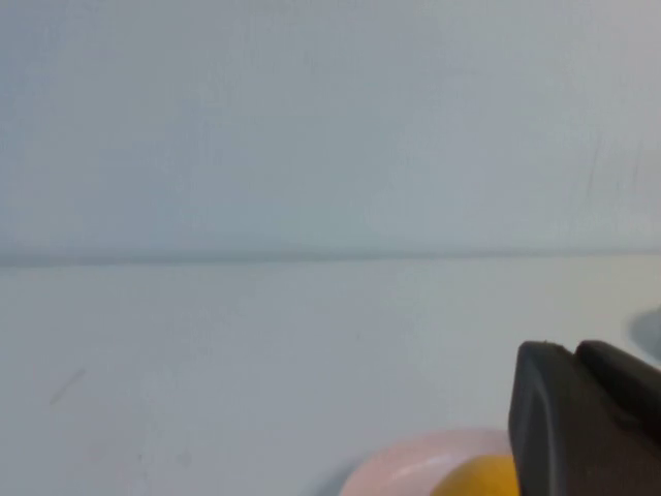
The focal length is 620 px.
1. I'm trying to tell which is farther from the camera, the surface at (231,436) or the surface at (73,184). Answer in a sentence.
The surface at (73,184) is farther.
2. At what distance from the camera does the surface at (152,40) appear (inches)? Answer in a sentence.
It's 26.6 in away.
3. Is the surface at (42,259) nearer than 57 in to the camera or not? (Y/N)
Y
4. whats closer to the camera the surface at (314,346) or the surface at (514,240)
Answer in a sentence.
The surface at (314,346) is closer.
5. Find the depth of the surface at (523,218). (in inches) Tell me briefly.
Looks like 30.5 in.
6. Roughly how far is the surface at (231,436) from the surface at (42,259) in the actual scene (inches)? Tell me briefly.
approx 17.8 in
